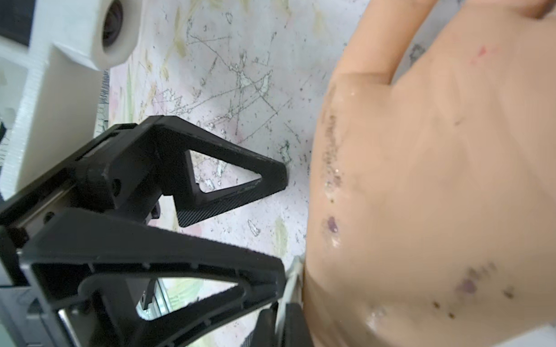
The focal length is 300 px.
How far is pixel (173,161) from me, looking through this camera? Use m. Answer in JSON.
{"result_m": 0.182}

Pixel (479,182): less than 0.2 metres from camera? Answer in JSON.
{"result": true}

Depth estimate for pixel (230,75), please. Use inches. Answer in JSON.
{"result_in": 8.9}

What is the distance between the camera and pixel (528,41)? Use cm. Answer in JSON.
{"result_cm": 6.1}

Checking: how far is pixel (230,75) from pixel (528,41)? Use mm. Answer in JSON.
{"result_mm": 192}

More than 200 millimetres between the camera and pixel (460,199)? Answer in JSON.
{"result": false}

